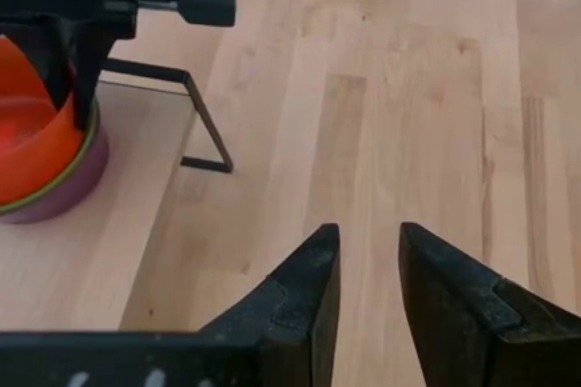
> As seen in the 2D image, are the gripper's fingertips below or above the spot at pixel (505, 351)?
above
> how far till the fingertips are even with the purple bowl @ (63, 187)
159 mm
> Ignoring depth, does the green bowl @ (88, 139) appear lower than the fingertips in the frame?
no
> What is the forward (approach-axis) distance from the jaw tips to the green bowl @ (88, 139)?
175 mm
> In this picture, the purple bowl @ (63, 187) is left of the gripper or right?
left
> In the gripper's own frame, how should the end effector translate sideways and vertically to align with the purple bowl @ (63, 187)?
left 185 mm, then down 49 mm
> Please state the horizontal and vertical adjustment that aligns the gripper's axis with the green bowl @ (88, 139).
left 171 mm, then down 22 mm
